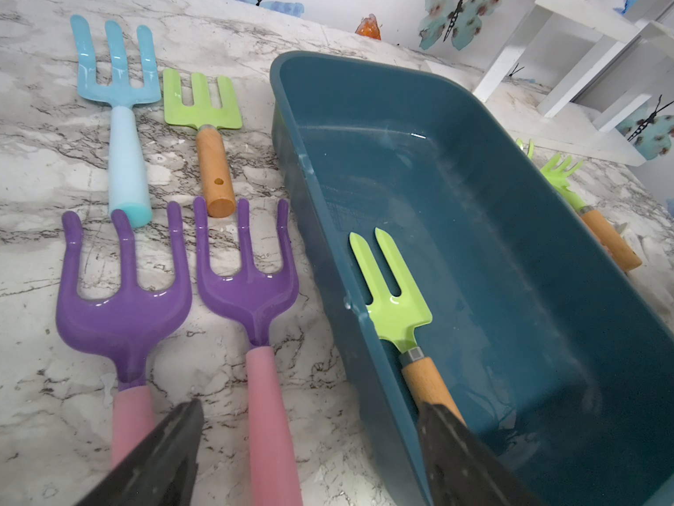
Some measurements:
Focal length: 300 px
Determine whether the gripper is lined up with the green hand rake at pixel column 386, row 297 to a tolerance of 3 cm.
No
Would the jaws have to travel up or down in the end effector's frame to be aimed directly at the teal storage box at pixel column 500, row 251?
Down
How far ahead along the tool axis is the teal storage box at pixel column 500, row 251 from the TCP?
20.6 cm
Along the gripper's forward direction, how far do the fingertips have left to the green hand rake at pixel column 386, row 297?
12.7 cm
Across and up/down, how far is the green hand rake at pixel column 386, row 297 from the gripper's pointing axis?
6.0 cm right, 4.9 cm down
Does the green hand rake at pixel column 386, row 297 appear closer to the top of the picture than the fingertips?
Yes
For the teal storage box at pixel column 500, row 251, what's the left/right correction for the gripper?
19.6 cm right
